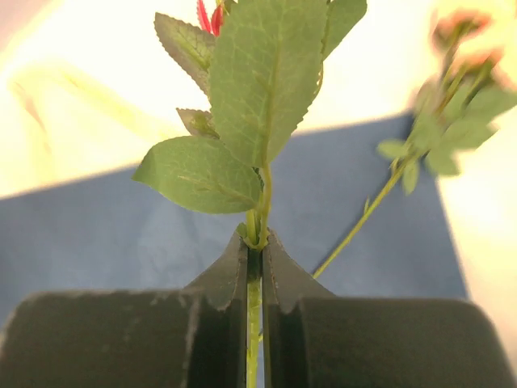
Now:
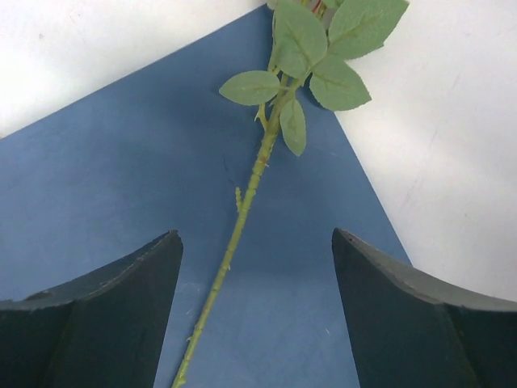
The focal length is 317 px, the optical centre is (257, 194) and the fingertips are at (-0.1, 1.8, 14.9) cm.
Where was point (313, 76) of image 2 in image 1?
[429, 153]
